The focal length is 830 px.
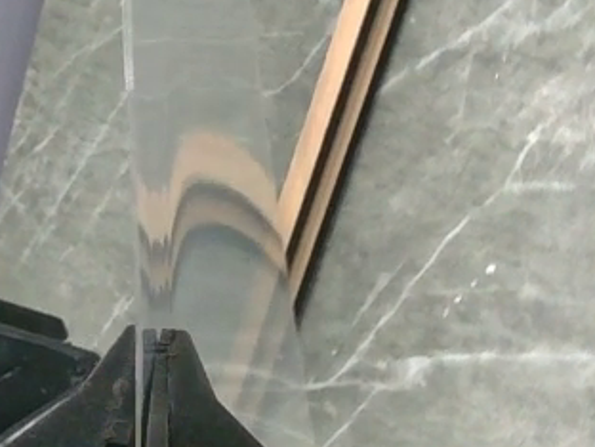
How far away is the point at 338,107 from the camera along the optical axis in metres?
0.406

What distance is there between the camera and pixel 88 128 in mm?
566

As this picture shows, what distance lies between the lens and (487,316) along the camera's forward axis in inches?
14.69

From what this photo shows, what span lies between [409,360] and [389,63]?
141 mm

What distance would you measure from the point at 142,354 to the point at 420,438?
0.293 m

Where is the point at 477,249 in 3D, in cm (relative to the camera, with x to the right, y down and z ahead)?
(7.7, 1.1, 37.6)

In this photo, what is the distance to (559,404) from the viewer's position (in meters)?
0.352

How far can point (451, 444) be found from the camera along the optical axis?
1.257 feet

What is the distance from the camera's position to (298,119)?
0.442 metres

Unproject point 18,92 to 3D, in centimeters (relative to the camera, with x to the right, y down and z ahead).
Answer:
(-23.0, -10.7, 65.8)

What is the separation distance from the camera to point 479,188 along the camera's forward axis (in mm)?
376

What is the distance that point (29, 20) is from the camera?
0.636 meters

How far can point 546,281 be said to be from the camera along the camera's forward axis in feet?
1.170

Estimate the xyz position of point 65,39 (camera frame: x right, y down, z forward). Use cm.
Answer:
(-16.8, -13.3, 58.6)

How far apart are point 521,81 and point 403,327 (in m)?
0.123
